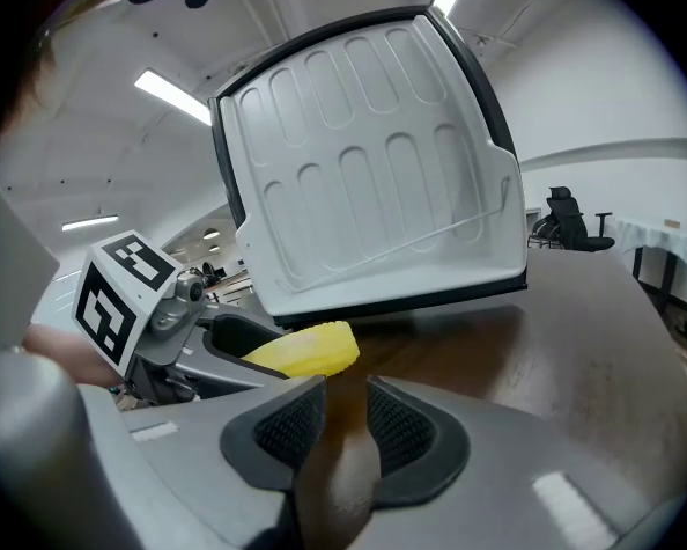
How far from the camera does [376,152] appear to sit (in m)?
0.197

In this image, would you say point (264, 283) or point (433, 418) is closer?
point (433, 418)

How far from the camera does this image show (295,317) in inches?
10.32

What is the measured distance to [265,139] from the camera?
0.720 ft

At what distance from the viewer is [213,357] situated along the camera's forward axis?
0.104m

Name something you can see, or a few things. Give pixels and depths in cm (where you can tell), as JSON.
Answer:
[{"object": "office chair", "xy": [570, 218]}, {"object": "corn", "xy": [303, 349], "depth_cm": 13.9}]

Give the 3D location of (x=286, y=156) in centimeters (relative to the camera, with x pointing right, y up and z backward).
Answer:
(-8.2, 17.1, -22.3)

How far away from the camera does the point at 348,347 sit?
143 millimetres

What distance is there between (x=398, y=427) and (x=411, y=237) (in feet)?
0.681

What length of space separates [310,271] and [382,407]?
216 millimetres

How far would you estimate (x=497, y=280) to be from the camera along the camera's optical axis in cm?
16.9

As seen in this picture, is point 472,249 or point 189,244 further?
point 189,244

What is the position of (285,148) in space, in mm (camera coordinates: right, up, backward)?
(-84, 183, -219)

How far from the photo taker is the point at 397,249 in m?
0.230

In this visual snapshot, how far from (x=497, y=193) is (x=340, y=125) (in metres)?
0.211

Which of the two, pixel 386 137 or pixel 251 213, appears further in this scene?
pixel 251 213

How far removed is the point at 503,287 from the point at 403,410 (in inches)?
7.94

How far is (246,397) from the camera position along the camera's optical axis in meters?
0.058
